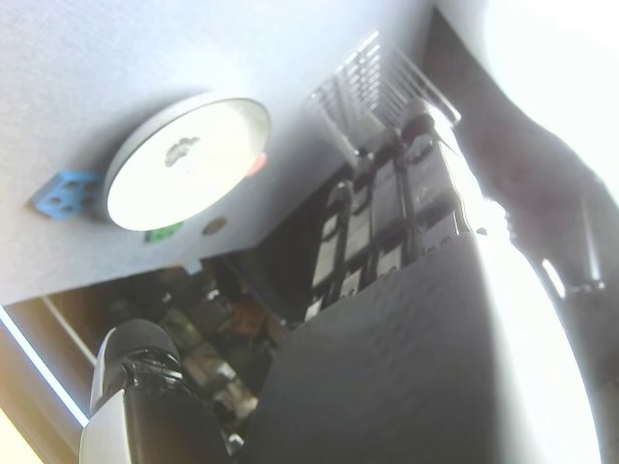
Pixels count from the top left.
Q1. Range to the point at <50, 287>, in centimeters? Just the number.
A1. 34.9

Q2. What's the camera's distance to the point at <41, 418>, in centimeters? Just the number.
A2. 43.4

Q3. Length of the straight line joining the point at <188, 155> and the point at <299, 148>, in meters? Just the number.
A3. 0.255

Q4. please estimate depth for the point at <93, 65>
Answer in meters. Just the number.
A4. 0.190

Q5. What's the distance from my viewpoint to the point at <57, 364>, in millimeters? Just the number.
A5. 499

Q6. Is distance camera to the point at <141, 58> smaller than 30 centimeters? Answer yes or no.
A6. Yes.

